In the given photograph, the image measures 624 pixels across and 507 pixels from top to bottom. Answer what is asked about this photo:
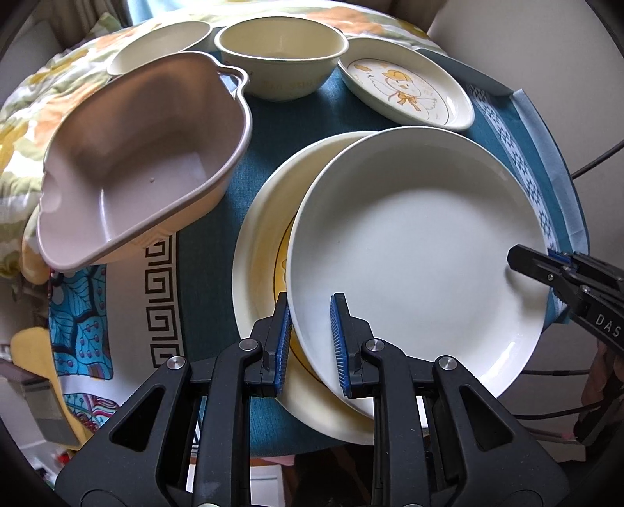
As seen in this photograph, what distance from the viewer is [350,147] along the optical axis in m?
0.124

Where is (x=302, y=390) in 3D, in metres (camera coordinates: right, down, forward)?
(-0.004, 0.071, 0.097)

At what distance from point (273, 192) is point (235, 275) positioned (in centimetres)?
4.8

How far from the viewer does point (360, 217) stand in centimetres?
13.8

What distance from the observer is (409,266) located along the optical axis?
13.6cm

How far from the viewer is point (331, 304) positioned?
11.2 cm

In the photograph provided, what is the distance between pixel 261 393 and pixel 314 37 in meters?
0.277

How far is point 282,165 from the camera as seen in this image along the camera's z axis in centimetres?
13.1

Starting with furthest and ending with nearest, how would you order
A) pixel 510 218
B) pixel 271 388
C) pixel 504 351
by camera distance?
pixel 510 218 > pixel 504 351 > pixel 271 388

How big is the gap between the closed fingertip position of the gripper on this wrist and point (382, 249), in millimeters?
51

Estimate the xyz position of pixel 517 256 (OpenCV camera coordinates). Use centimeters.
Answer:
(14.2, 1.2, 12.1)

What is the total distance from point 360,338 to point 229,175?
0.085 metres

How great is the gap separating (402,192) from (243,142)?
10.0cm

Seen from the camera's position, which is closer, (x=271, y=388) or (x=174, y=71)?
(x=271, y=388)

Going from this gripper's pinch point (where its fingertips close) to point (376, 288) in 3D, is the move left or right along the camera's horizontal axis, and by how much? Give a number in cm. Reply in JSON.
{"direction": "right", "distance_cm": 3.6}

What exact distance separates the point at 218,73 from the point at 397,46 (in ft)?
0.839

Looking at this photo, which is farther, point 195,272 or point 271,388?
point 195,272

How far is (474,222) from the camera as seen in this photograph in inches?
5.69

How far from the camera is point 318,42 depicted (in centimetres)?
18.0

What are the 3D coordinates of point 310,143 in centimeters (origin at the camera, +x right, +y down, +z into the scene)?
(-0.1, -7.6, 18.1)

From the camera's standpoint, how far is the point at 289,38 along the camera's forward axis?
183 millimetres

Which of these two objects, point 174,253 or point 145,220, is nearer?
point 145,220

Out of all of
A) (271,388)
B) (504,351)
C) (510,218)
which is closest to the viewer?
(271,388)

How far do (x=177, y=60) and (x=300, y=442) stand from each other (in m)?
0.281

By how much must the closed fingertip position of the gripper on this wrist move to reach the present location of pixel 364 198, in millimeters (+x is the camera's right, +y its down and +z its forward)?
(31, -59, 8)

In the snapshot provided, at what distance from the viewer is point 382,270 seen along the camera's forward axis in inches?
5.27

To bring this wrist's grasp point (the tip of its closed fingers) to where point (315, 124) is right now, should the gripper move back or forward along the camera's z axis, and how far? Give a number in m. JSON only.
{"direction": "forward", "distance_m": 0.058}
